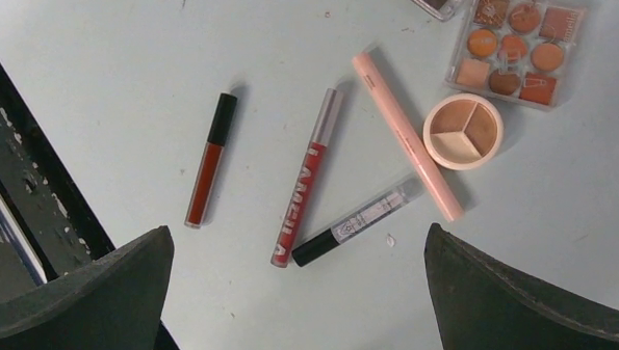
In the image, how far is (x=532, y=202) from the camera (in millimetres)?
295

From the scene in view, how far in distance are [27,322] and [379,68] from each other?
0.925 ft

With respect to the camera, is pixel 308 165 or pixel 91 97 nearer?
pixel 308 165

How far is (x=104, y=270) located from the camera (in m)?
0.101

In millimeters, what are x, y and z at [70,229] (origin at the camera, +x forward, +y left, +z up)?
(376, 204, -46)

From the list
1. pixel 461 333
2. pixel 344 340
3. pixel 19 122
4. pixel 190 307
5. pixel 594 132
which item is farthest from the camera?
pixel 19 122

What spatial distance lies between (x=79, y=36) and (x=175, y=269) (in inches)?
8.33

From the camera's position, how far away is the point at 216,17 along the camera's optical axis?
34.6cm

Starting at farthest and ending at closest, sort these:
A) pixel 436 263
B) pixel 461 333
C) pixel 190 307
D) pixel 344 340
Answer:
pixel 190 307, pixel 344 340, pixel 436 263, pixel 461 333

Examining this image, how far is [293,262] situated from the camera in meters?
0.331

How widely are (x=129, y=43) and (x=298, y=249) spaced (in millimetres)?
216

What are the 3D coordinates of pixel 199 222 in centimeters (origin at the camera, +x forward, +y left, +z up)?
(34.1, 8.5, -3.7)

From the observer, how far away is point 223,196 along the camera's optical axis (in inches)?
13.54

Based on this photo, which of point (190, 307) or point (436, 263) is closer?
point (436, 263)

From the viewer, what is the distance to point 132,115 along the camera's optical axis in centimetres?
36.3

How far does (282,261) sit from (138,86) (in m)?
0.183

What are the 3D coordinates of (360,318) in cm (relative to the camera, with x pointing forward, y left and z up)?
(32.1, -3.6, -10.3)

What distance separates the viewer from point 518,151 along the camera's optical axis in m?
0.297

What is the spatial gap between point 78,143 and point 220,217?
0.143m

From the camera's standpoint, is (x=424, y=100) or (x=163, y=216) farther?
(x=163, y=216)

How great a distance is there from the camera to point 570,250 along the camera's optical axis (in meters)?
0.290

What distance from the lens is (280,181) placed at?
334 millimetres

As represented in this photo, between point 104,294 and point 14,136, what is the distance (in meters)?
0.370
